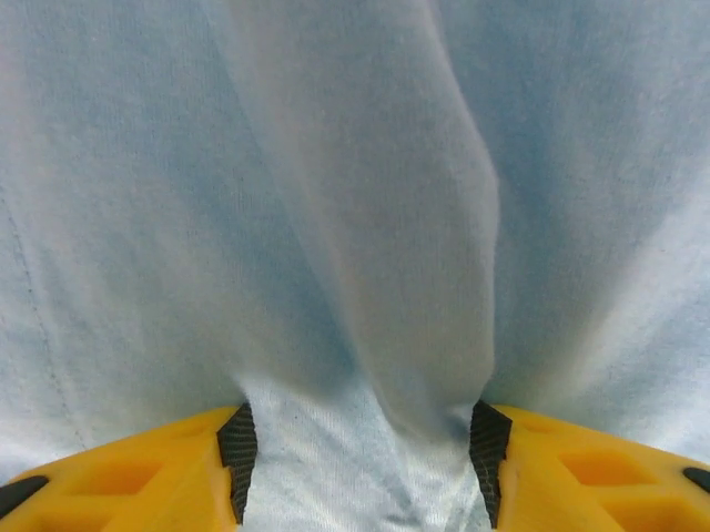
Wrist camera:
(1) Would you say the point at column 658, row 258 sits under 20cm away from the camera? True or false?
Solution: true
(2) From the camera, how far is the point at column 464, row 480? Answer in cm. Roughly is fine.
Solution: It's 10cm away.
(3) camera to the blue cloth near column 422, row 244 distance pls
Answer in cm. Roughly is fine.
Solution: About 8cm.
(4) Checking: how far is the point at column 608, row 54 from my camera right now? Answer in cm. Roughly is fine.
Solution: 7cm from the camera.
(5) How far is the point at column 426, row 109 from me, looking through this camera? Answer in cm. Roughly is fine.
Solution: Looks like 8cm.
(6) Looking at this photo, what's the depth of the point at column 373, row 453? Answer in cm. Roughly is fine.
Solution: Maybe 10cm.
